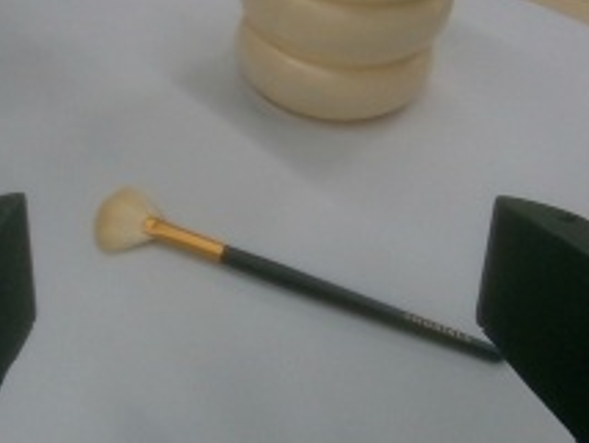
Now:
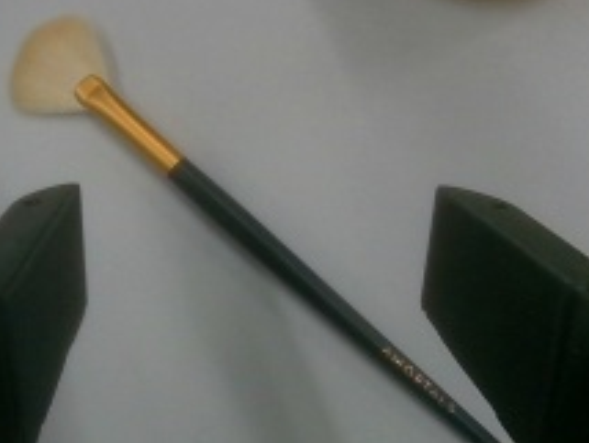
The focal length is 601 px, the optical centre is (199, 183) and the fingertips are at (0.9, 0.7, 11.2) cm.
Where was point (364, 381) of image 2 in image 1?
[388, 341]
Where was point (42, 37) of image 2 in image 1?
[110, 203]
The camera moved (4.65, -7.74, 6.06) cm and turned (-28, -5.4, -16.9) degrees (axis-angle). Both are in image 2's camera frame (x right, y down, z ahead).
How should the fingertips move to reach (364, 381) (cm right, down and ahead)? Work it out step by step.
Match in image 1: (388, 341)
Lens distortion: small
Without the rotation = (388, 341) rotated by (28, 5.4, 16.9) degrees = (435, 103)
Shift in y = 103 - 381 = -278 px
Pixels from centre = 103 - 183 = -80 px
Depth = (focal length · move down - pixels from centre · move ahead) / shift = (601 · (-7.74) - (-80) · 6.06) / (-278) = (-4651.74 - (-484.8)) / (-278) = -4166.94 / (-278) = 15.0 cm
Right of the camera = (x - centre x) · depth / focal length = (364 - 199) · 15.0 / 601 = 4.1 cm
Down from the camera = (y - centre y) · depth / focal length = (381 - 183) · 15.0 / 601 = 4.9 cm
Offset = (right, down, depth) - fingertips = (4.1, 4.9, 15.0) - (0.9, 0.7, 11.2) = (3.2, 4.2, 3.8) cm
Between the fingers? no
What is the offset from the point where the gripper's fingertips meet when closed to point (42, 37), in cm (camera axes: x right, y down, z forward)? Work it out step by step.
Match in image 1: (110, 203)
Lens distortion: small
Without the rotation = (110, 203) rotated by (28, 5.4, 16.9) degrees = (205, -128)
Shift in y = -128 - 37 = -165 px
Pixels from centre = -128 - 183 = -311 px
Depth = (focal length · move down - pixels from centre · move ahead) / shift = (601 · (-7.74) - (-311) · 6.06) / (-165) = (-4651.74 - (-1884.66)) / (-165) = -2767.08 / (-165) = 16.8 cm
Right of the camera = (x - centre x) · depth / focal length = (42 - 199) · 16.8 / 601 = -4.4 cm
Down from the camera = (y - centre y) · depth / focal length = (37 - 183) · 16.8 / 601 = -4.1 cm
Offset = (right, down, depth) - fingertips = (-4.4, -4.1, 16.8) - (0.9, 0.7, 11.2) = (-5.3, -4.8, 5.6) cm
Between the fingers? no
